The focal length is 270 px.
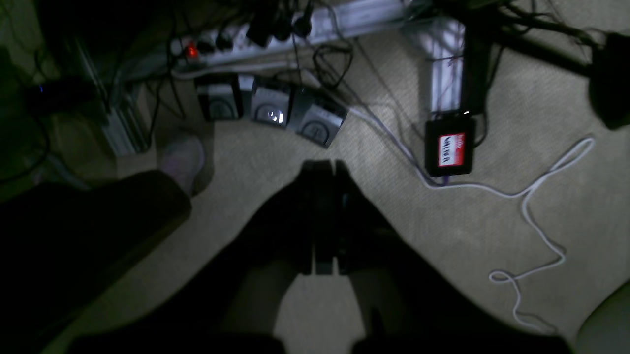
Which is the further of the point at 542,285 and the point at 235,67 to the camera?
the point at 542,285

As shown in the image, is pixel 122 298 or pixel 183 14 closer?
pixel 183 14

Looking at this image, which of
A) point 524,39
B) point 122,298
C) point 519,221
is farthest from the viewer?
point 122,298

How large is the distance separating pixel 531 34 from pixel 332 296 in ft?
2.922

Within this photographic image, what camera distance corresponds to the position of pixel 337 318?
0.968 meters

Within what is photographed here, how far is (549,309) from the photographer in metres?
0.909

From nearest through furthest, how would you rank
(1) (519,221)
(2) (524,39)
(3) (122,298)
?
1. (2) (524,39)
2. (1) (519,221)
3. (3) (122,298)

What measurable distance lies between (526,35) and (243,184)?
761 millimetres

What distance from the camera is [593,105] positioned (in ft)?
2.012

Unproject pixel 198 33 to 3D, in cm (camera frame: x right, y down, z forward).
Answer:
(-24.9, -30.0, 54.5)

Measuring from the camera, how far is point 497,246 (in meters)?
0.816

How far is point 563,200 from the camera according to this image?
0.728m

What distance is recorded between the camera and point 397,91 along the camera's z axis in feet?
2.042

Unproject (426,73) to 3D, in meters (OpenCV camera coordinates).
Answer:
(0.236, -0.235, 0.590)

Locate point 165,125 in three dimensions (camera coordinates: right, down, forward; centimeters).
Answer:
(-42.1, -14.8, 72.5)

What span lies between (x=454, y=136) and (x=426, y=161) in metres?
0.081

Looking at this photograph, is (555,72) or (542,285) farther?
(542,285)

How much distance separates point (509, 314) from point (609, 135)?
0.671 m

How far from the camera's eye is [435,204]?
77.0cm

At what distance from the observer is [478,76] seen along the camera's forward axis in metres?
0.545

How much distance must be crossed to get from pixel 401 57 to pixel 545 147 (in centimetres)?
44.2

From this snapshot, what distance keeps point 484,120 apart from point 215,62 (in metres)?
0.646

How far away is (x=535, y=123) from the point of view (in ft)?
2.133
